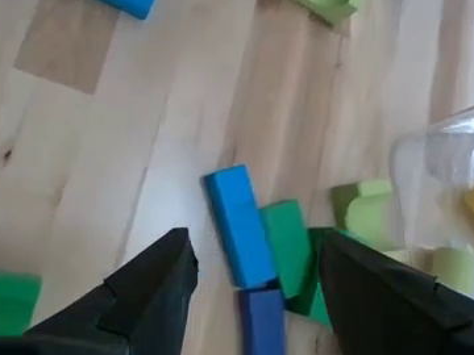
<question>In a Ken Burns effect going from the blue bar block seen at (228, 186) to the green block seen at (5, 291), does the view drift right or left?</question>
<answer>left</answer>
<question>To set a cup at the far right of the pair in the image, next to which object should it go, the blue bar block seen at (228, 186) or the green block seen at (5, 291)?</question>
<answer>the blue bar block</answer>
